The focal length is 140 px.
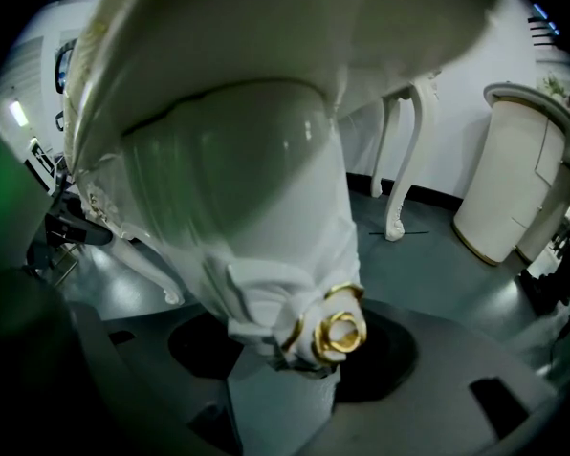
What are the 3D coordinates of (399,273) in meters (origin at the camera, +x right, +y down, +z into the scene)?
(0.374, 0.152, 0.388)

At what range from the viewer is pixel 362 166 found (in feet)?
2.52

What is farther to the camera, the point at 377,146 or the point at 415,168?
the point at 377,146

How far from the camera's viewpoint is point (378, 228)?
56.9cm

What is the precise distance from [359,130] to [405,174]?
0.47 meters

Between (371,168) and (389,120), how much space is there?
0.30m

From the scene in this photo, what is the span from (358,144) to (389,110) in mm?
260

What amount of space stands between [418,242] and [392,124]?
1.855ft

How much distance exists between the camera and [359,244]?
51.5 centimetres

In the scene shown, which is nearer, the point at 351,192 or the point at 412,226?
the point at 412,226

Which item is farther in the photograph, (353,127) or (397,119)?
(353,127)

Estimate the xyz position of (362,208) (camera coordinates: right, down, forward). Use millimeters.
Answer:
(408, -100, 697)

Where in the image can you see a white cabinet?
(515,178)

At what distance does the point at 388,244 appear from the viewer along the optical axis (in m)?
0.49

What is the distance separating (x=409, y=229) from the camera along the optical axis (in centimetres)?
55.0

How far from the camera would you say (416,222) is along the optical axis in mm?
589

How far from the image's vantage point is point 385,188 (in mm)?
789

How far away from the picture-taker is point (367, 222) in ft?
2.00
